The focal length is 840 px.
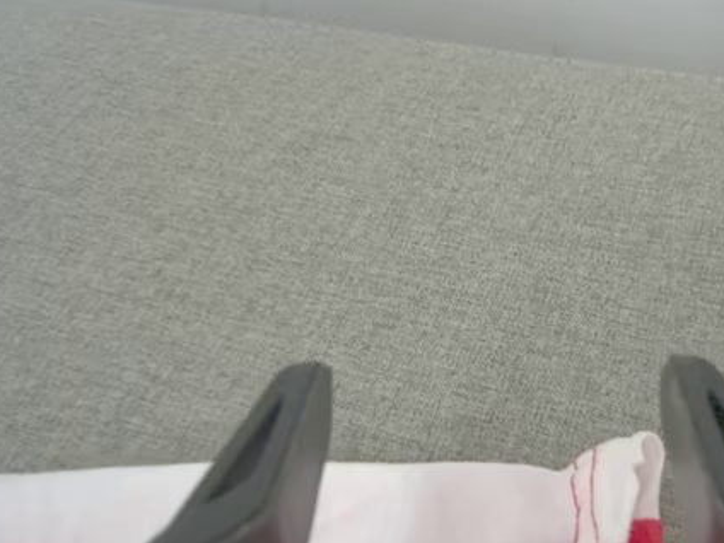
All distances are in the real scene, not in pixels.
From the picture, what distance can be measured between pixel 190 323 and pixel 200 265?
0.017 meters

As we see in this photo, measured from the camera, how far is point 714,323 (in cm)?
17.0

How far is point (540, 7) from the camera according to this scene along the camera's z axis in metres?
0.387

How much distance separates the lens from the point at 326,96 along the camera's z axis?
0.825ft

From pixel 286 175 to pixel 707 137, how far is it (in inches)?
4.34

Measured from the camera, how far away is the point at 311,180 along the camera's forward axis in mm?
230

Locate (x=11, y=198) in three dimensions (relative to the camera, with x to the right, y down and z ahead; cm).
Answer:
(-9.4, -1.9, 25.4)

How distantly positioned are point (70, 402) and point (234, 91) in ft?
0.343

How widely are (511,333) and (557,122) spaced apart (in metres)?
0.069

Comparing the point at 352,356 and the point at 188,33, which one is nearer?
the point at 352,356

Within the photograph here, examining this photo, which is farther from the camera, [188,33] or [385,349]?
[188,33]

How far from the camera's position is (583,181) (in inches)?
8.09

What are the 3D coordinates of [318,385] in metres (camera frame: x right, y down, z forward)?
(-0.005, 0.014, 0.107)

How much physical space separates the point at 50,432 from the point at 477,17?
0.951 ft

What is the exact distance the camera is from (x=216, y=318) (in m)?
0.208

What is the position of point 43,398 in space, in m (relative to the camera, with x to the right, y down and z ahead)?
(-0.071, 0.030, 0.206)

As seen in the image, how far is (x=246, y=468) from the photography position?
0.307 feet

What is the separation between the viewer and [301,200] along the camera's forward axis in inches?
8.92

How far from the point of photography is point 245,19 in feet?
0.934

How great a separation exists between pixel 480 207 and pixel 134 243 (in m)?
0.090
